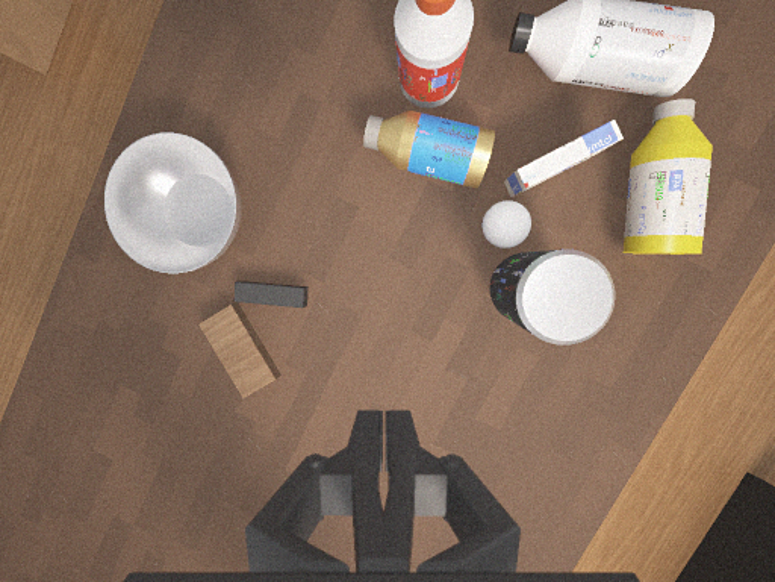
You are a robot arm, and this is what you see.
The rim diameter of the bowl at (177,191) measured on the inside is 13.1 centimeters.
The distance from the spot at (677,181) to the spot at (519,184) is 12.8 centimeters.
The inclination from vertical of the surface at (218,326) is 90°.
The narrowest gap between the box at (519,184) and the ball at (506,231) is 0.8 centimeters.
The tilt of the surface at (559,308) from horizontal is 0°.
